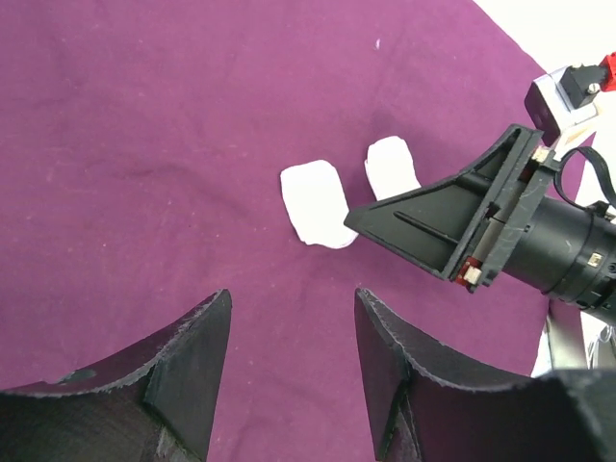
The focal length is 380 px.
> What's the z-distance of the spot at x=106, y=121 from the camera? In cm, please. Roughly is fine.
25 centimetres
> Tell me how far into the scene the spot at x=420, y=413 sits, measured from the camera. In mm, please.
67 millimetres
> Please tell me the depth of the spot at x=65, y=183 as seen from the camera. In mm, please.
240 millimetres
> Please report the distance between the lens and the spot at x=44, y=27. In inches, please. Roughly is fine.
9 inches
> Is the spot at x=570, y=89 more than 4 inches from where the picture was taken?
Yes
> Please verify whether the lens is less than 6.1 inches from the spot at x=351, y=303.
No
